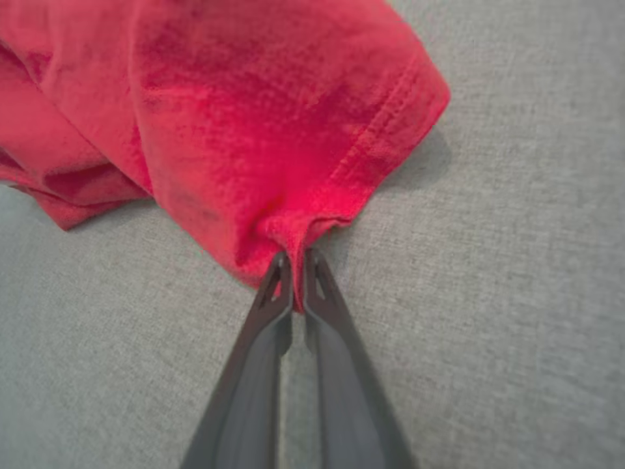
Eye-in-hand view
is the spot at pixel (528, 440) nearer to camera compared to the spot at pixel (558, 196)
Reply YES or NO.
=> YES
Judging by depth only, is the red hem at (325, 195) nearer to the viewer than the spot at pixel (555, 449)? Reply YES or NO.
=> NO
Let me check the distance from the red hem at (325, 195) to the spot at pixel (353, 23).
=> Approximately 5.3 cm
